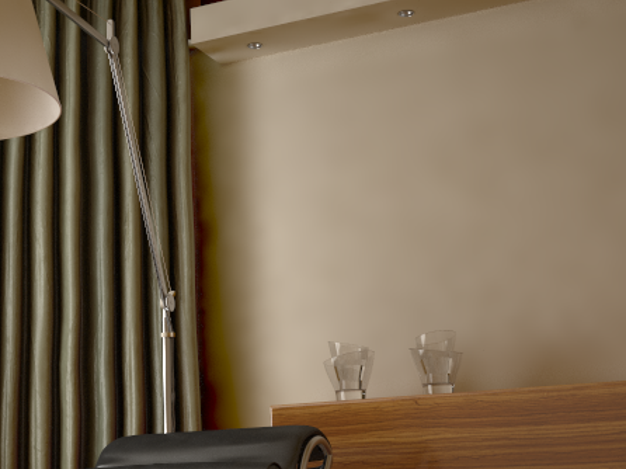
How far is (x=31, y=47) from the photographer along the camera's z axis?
245 cm

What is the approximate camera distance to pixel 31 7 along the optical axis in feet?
8.31

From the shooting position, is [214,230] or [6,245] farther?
[214,230]

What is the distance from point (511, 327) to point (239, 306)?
36.6 inches

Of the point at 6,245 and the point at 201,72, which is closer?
the point at 6,245

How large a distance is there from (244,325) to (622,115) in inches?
54.5

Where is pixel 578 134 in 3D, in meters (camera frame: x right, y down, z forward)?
(0.81, -0.31, 3.89)

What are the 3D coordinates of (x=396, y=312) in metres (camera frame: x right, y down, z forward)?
(0.26, 0.25, 4.00)

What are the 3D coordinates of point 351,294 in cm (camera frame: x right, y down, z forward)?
(12, 19, 408)

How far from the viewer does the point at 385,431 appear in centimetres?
348

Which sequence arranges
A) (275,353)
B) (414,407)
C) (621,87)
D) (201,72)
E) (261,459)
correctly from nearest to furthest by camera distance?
(261,459) → (414,407) → (621,87) → (275,353) → (201,72)

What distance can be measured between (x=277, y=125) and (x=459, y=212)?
73 cm

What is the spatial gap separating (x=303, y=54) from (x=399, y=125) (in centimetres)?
45

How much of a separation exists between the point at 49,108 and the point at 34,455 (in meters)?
1.55

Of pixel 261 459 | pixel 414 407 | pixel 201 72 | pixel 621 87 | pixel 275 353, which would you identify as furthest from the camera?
pixel 201 72

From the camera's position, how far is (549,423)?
10.9 ft

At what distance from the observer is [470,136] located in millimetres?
4023

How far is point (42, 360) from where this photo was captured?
3.85 m

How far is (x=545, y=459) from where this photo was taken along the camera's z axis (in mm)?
3303

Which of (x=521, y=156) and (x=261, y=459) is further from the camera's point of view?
(x=521, y=156)

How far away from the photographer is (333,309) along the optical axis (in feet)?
13.4

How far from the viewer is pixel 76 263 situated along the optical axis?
393 cm

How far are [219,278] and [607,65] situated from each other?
1.44 meters
